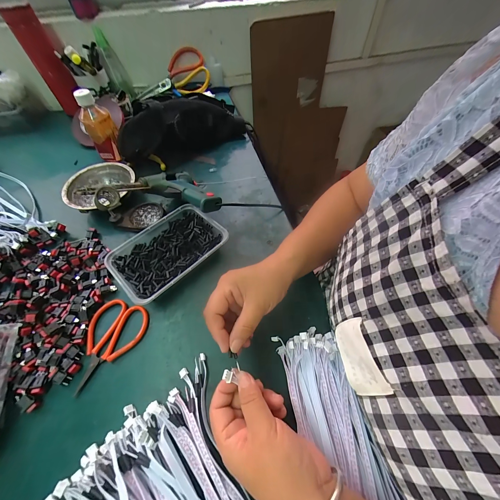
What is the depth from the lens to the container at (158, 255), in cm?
36.1
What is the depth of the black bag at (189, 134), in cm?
50.6
